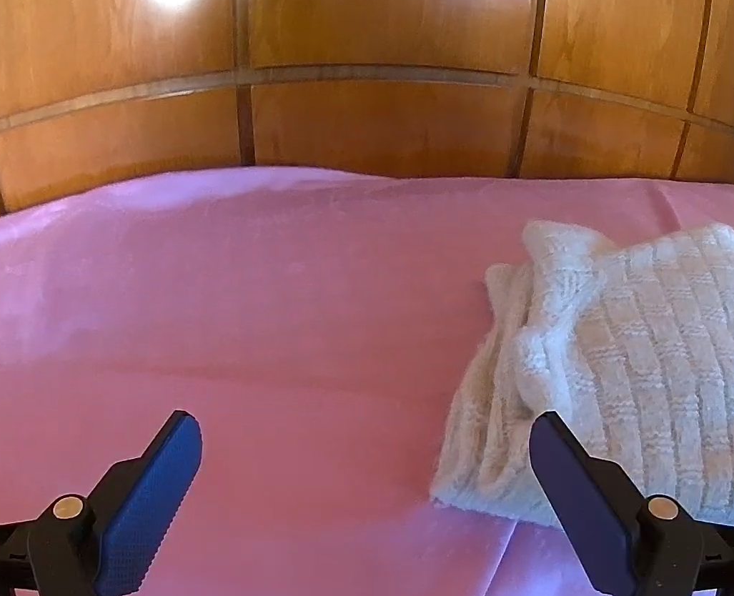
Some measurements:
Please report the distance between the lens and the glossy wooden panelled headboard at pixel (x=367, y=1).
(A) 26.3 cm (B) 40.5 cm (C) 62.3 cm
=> (B) 40.5 cm
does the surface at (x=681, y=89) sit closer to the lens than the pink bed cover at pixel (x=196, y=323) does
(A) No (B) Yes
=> (A) No
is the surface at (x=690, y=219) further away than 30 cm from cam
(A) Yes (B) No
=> (A) Yes
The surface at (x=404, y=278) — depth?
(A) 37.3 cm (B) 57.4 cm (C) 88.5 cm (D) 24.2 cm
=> (A) 37.3 cm
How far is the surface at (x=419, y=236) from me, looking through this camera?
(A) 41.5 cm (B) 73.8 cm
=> (A) 41.5 cm
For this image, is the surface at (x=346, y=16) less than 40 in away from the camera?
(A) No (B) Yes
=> (B) Yes
